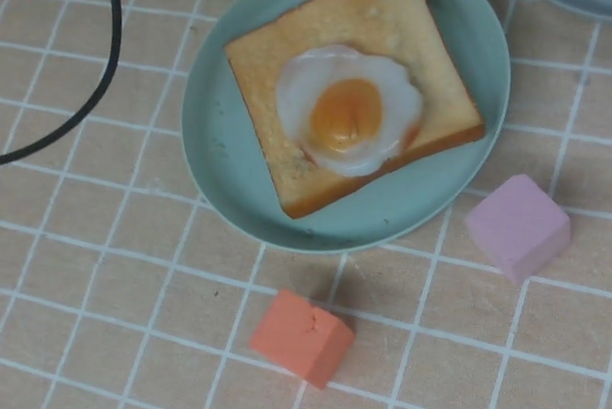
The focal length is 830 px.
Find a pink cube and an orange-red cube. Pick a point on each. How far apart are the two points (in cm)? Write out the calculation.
Pink cube: pixel (520, 225), depth ≈ 39.8 cm
Orange-red cube: pixel (303, 339), depth ≈ 41.4 cm
Difference across the image ≈ 11.7 cm
Depth difference = 41.4 - 39.8 = 1.6 cm
Distance = sqrt(difference across the image^2 + depth difference^2) = sqrt(11.7^2 + 1.6^2) = 11.8 cm
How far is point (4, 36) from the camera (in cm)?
58.6
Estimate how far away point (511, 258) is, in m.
0.395
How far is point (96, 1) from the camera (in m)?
0.573
